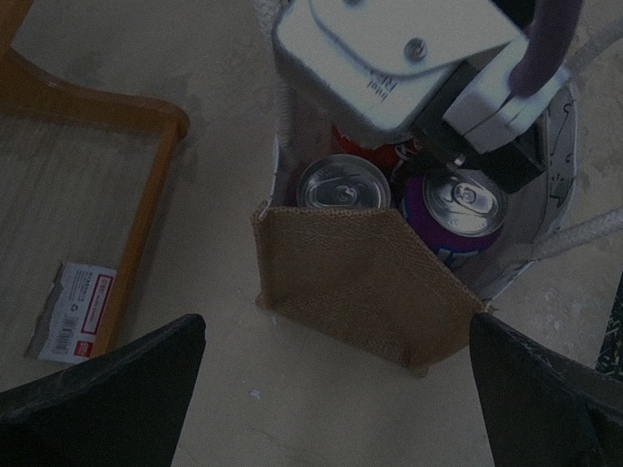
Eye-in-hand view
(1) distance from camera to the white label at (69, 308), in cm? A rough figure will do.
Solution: Approx. 31 centimeters
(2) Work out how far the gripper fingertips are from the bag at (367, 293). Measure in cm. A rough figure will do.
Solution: Approx. 14 centimeters
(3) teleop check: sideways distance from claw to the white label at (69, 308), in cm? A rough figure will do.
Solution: Left: 19 centimeters
